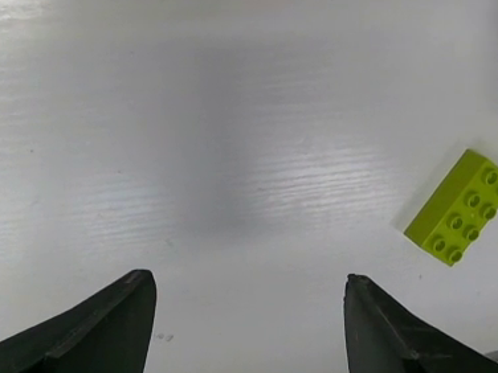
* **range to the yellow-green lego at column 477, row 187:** 298 mm
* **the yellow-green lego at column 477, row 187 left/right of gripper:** right
